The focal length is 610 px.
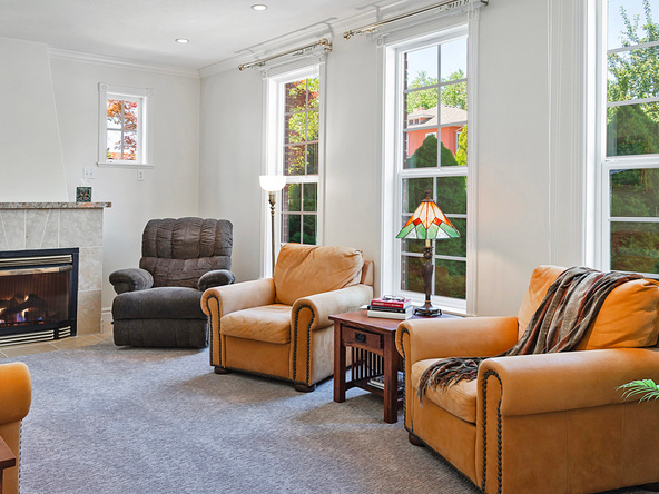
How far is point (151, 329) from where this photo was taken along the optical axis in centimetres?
483

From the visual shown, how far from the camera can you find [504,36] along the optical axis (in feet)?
12.4

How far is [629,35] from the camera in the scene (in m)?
3.36

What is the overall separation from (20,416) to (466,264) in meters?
2.84

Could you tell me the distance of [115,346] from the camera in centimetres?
494

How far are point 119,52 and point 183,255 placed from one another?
212 centimetres

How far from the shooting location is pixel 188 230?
5.58 meters

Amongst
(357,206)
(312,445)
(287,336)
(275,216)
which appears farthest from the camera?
(275,216)

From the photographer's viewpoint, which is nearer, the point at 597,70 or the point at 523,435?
the point at 523,435

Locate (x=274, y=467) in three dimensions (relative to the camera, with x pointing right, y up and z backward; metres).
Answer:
(-0.25, -0.97, -2.74)

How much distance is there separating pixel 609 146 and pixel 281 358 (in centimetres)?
226

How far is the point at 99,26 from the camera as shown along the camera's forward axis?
16.0ft

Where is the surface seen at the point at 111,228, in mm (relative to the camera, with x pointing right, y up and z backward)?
(-2236, 189, -6071)

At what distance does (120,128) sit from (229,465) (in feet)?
14.5

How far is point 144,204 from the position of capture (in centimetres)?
629

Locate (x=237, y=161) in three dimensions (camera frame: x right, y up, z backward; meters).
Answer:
(-0.94, 0.87, -6.12)

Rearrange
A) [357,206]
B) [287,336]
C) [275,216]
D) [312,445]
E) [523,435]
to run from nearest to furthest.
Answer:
[523,435], [312,445], [287,336], [357,206], [275,216]

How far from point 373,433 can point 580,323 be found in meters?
1.15

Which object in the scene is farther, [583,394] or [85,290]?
[85,290]

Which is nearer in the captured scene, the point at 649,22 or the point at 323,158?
the point at 649,22

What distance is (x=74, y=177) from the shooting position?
579 centimetres

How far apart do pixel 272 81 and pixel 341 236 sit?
175 centimetres

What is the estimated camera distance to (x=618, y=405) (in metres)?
2.55
